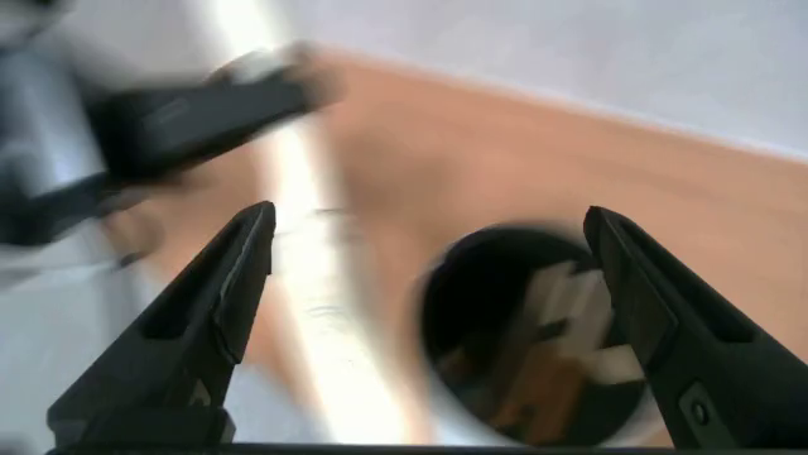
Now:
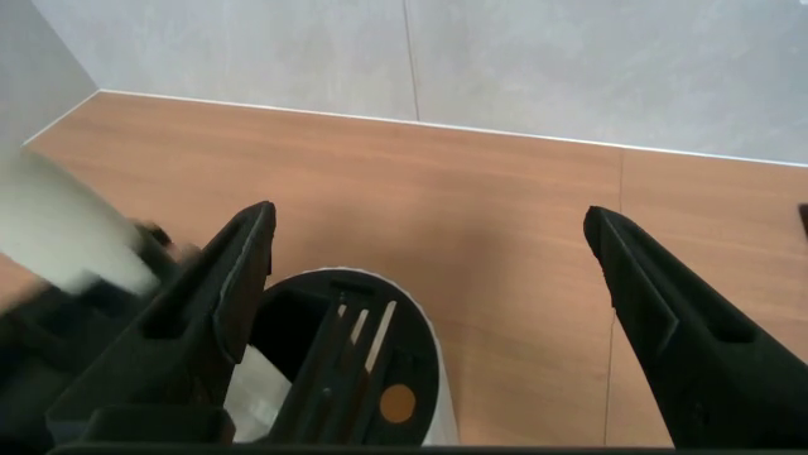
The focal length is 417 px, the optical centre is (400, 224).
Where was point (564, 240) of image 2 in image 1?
[739, 254]
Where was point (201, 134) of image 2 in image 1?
[354, 92]
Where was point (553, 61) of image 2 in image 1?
[763, 56]
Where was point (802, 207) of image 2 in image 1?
out of view
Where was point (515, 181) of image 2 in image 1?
[683, 183]
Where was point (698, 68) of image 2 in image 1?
out of view
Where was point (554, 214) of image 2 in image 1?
[729, 225]
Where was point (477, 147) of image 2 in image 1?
[641, 141]
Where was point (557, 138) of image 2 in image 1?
[738, 144]
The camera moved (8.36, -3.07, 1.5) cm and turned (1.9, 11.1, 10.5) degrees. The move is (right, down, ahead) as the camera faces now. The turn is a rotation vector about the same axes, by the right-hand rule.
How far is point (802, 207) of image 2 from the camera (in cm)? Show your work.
In image 1: out of view, so can't triangulate
Depth: about 49.6 cm
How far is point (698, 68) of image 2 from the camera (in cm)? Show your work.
In image 1: out of view, so can't triangulate
Depth: about 50.0 cm
